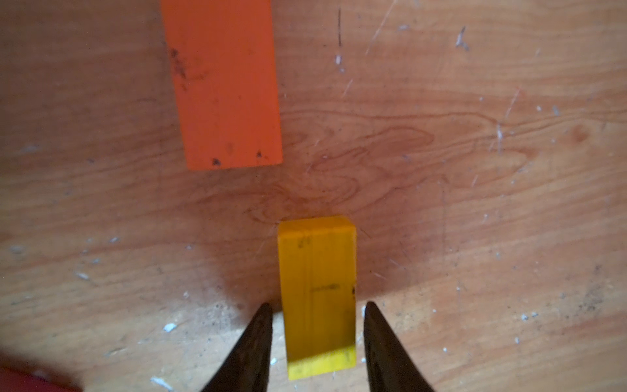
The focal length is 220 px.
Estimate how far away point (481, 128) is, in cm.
9.7
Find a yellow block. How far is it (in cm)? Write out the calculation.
Pixel: (312, 340)
Endpoints: (282, 300), (354, 295)
Span in pixels = sqrt((354 - 282)**2 + (300 - 295)**2) = 72 px
Actual span ~ 2.7 cm
Distance from the camera = focal length * actual span / span in pixels = 220 * 2.7 / 72 = 8.2 cm
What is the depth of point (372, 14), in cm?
8.0
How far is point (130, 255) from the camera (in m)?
0.08
